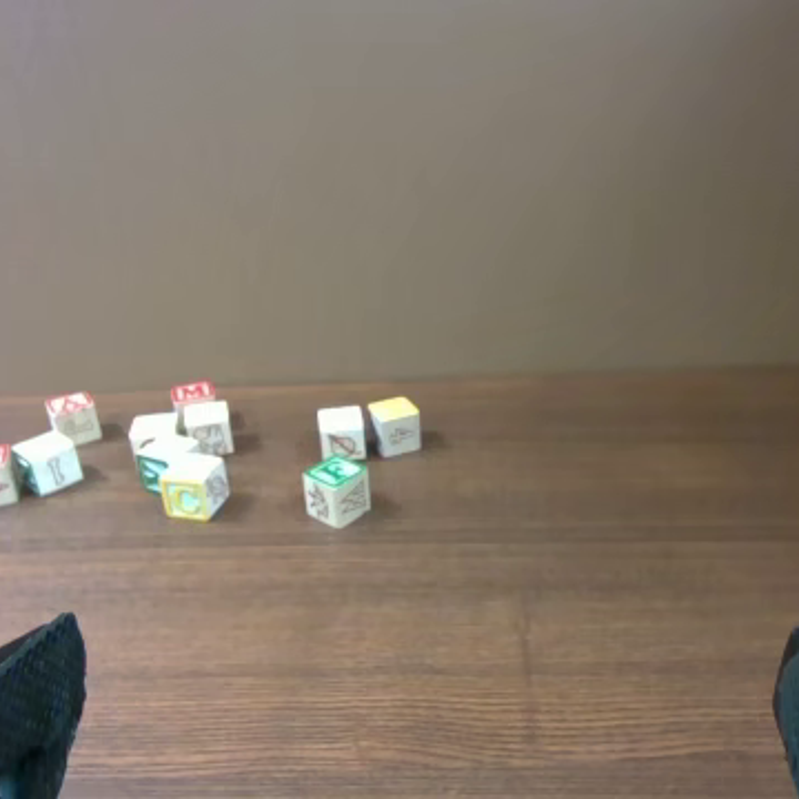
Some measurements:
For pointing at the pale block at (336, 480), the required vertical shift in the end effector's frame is down.
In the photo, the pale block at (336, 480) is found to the left of the gripper.
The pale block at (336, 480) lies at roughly 43 centimetres from the camera.
